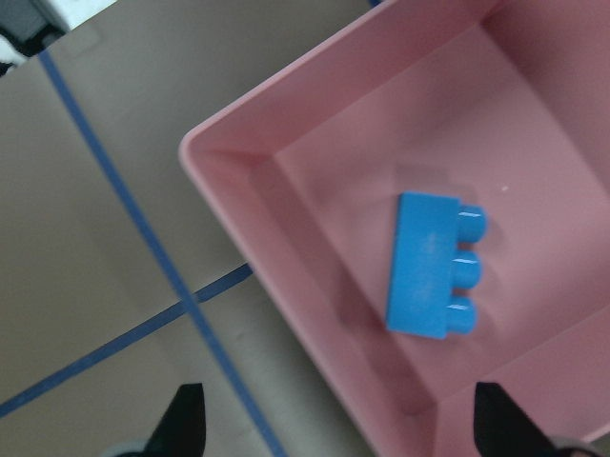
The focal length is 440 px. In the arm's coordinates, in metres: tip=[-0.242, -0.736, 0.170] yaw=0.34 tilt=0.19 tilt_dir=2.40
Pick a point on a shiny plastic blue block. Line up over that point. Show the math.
Shiny plastic blue block: at (424, 276)
Going straight down, the gripper lands at: (347, 318)
Gap right in the picture ≈ 0.053 m
Gap up in the picture ≈ 0.032 m
Picture right, in the arm's axes = (cos(yaw), sin(yaw)) = (cos(0.34), sin(0.34)) = (0.943, 0.333)
Picture up, in the arm's axes = (-sin(yaw), cos(yaw)) = (-0.333, 0.943)
Move = gap right × picture right + gap up × picture up = 0.053 × (0.943, 0.333) + 0.032 × (-0.333, 0.943) = (0.039, 0.048) m
Target = tip + move = (-0.242, -0.736) + (0.039, 0.048) = (-0.203, -0.688) m
Distance to move = √(0.039² + 0.048²) = 0.062 m
Lined up already (within 0.02 m)? 0.062 ≥ 0.02, so no
